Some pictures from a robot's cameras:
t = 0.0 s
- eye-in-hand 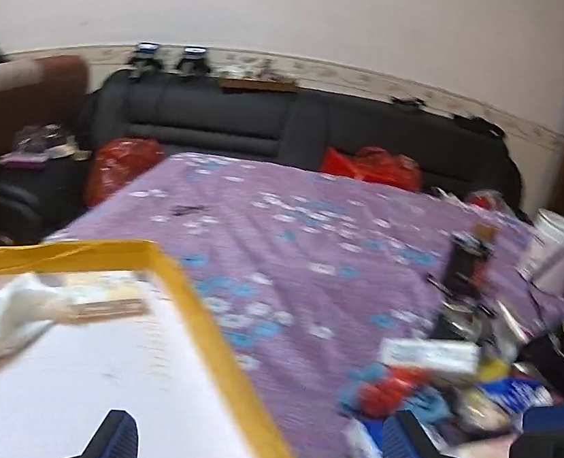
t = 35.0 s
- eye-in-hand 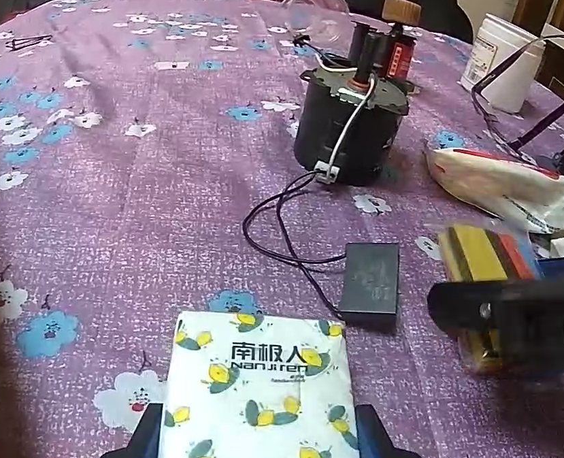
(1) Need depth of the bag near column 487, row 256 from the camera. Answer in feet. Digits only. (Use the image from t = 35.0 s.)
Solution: 0.6
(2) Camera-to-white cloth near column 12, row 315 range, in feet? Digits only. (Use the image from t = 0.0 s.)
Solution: 0.9
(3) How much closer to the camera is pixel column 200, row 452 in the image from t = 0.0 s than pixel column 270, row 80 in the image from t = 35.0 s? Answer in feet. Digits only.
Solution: 0.4
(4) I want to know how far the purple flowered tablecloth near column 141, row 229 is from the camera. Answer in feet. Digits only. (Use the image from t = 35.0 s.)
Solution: 0.6
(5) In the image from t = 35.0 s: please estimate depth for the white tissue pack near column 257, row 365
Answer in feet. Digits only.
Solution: 0.4
